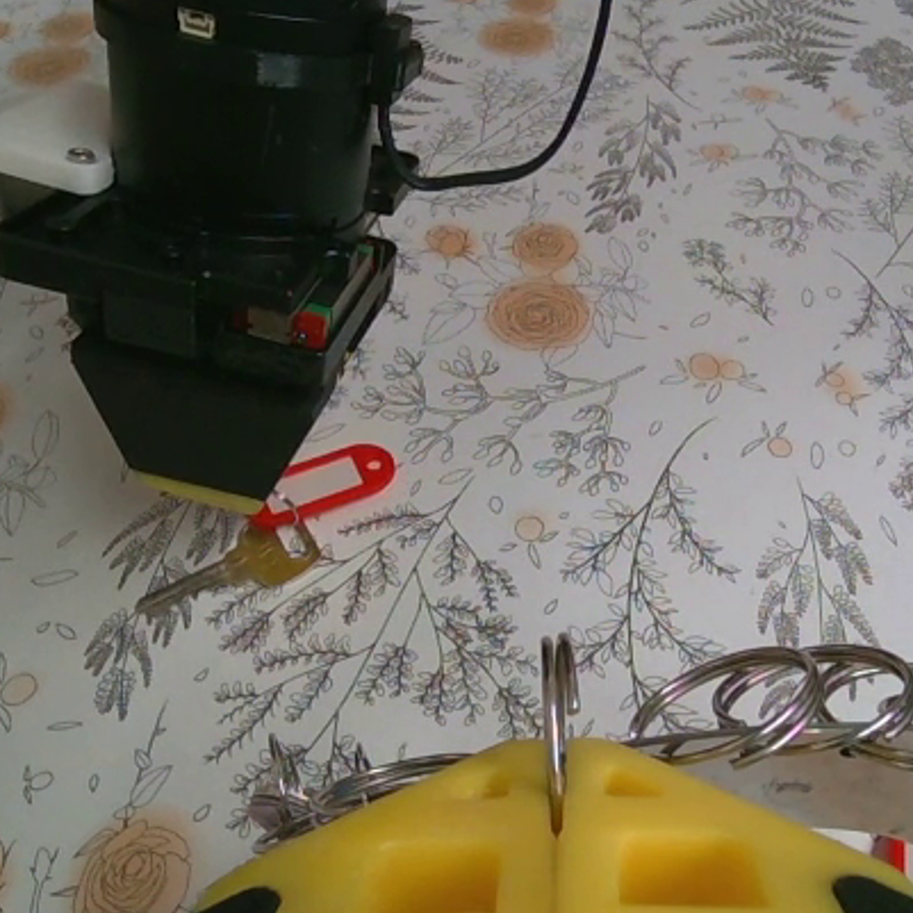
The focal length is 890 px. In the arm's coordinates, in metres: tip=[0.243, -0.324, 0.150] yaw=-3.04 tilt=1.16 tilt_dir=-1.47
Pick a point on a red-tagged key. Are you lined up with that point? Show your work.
Red-tagged key: pixel (351, 474)
Spot straight below the gripper: below the image
Gap right in the image ≈ -0.063 m
Gap up in the image ≈ 0.147 m
Image right, in the arm's axes = (cos(yaw), sin(yaw)) = (cos(-3.04), sin(-3.04)) = (-0.995, -0.101)
Image up, in the arm's axes = (-sin(yaw), cos(yaw)) = (0.101, -0.995)
Move = gap right × image right + gap up × image up = -0.063 × (-0.995, -0.101) + 0.147 × (0.101, -0.995) = (0.078, -0.140) m
Target = tip + move = (0.243, -0.324) + (0.078, -0.140) = (0.321, -0.464) m
Distance to move = √(0.078² + (-0.140)²) = 0.160 m
Lined up (within 0.02 m)? 0.160 ≥ 0.02, so no
